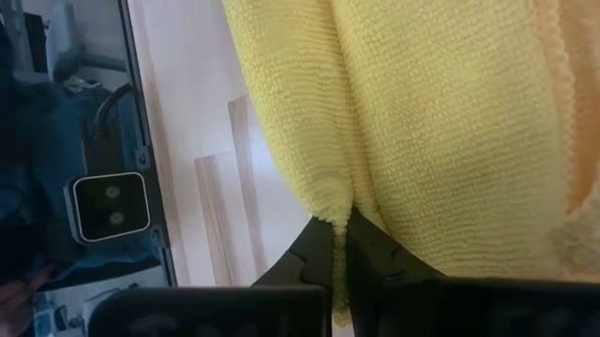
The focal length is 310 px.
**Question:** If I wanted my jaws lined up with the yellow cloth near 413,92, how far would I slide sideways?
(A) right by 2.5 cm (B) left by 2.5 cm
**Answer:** A

